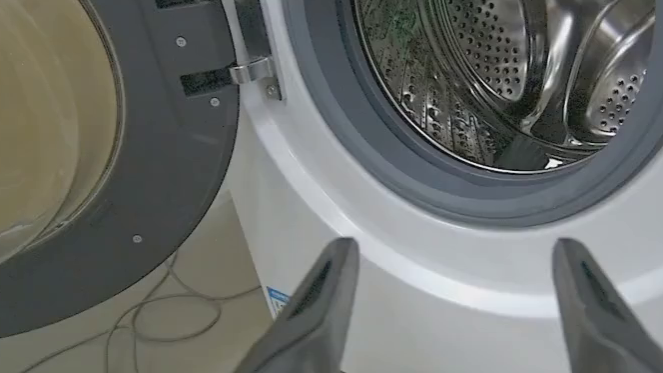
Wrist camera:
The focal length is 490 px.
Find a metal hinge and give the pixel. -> <244, 19>
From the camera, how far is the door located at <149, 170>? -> about 49.4 cm
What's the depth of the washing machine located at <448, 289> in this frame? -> about 45.9 cm
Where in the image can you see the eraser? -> I can't tell, because I don't see any eraser.
